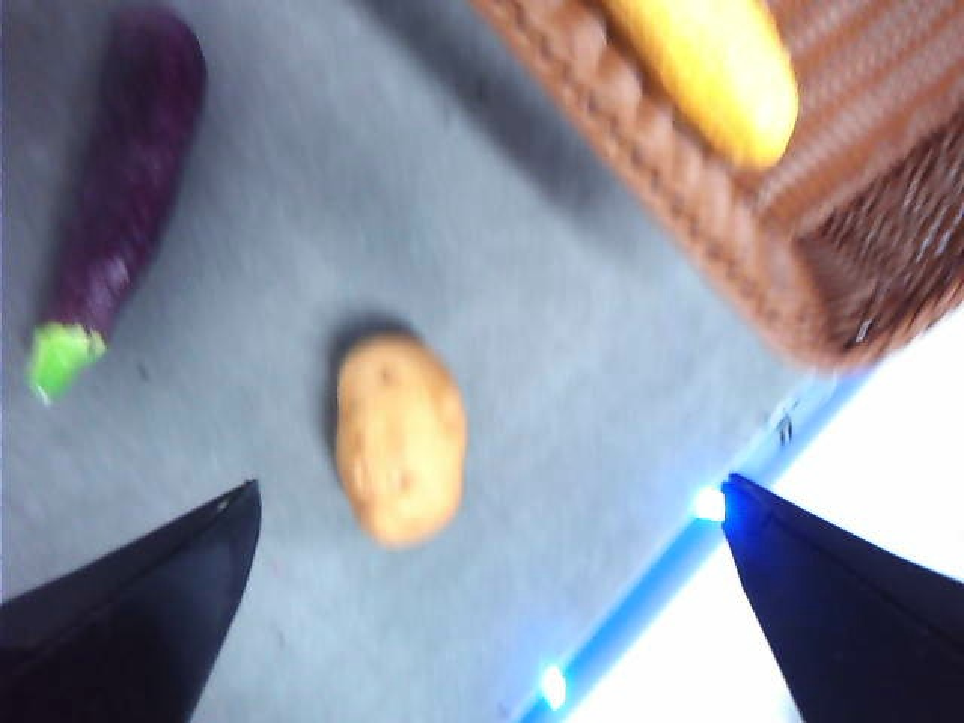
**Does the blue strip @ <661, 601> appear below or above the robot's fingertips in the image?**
In the image, the blue strip @ <661, 601> is below the robot's fingertips.

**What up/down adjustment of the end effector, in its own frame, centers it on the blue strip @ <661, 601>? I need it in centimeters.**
Go 18.8 centimeters down.

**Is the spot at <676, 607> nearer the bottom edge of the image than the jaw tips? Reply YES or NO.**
YES.

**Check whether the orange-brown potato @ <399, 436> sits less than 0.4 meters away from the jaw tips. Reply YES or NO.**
YES

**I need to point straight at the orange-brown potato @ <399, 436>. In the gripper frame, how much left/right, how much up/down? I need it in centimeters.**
It's 4.0 centimeters left and 5.9 centimeters down.

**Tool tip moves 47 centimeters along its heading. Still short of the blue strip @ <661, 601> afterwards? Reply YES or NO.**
NO

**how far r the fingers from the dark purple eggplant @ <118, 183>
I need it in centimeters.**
Around 24.0 centimeters, I'd say.

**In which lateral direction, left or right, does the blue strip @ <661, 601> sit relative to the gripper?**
Right, as far as I can tell.

